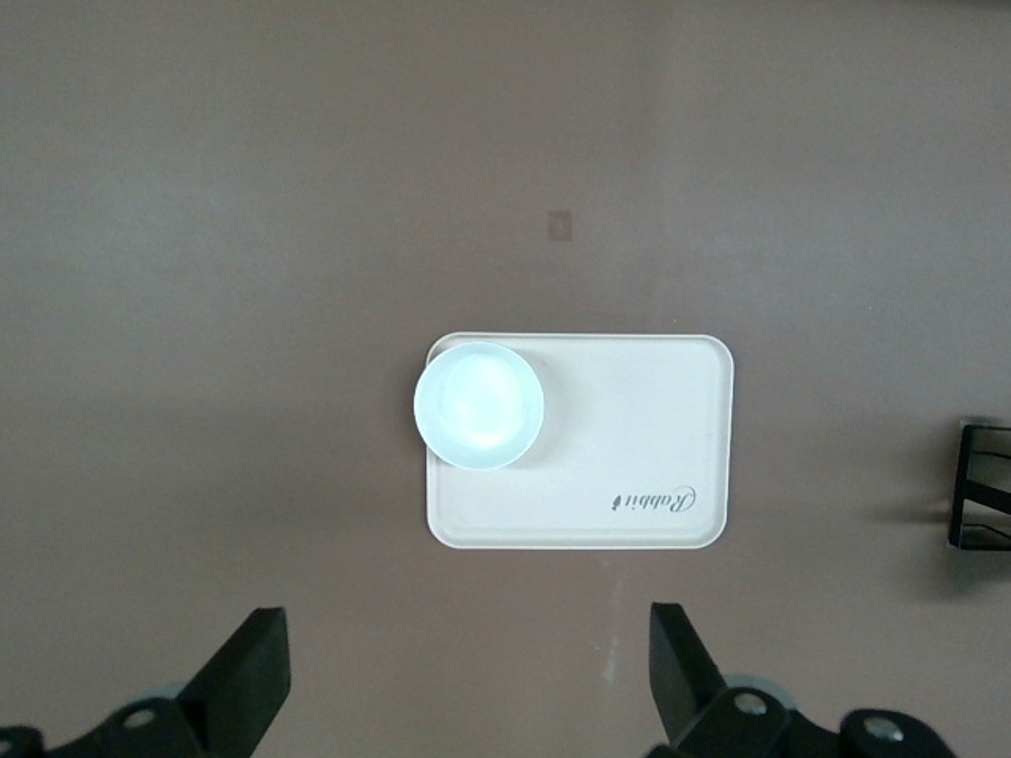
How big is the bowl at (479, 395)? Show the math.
Physical size: about 12.0 cm
Edges: (478, 341), (478, 469)
Apparent size = 469 - 341 = 128 px
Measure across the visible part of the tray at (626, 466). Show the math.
Physical size: about 21.9 cm
Edges: (578, 549), (580, 335)
Apparent size = sqrt((580 - 578)^2 + (549 - 335)^2) = 214 px
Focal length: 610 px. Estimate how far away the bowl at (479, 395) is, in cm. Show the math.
Depth = focal length * physical size / apparent size = 610 * 12.0 / 128 = 57.2 cm
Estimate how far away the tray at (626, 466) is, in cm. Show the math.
Depth = focal length * physical size / apparent size = 610 * 21.9 / 214 = 62.4 cm
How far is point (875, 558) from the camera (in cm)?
64.1
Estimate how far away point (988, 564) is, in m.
0.644
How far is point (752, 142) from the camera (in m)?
0.594
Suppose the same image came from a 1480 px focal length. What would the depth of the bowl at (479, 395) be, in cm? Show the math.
Depth = focal length * physical size / apparent size = 1480 * 12.0 / 128 = 138.8 cm
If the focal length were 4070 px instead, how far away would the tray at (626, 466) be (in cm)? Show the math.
Depth = focal length * physical size / apparent size = 4070 * 21.9 / 214 = 416.5 cm
